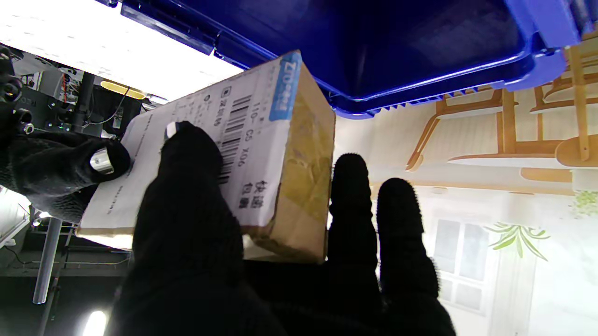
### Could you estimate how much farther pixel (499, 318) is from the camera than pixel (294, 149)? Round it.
approximately 32 cm

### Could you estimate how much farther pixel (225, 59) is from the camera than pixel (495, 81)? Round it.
approximately 4 cm

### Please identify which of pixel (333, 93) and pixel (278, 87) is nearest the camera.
pixel (278, 87)

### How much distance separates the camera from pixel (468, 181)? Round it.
approximately 49 cm

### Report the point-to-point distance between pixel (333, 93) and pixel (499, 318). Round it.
approximately 45 cm

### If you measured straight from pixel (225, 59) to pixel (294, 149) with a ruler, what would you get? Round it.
approximately 18 cm

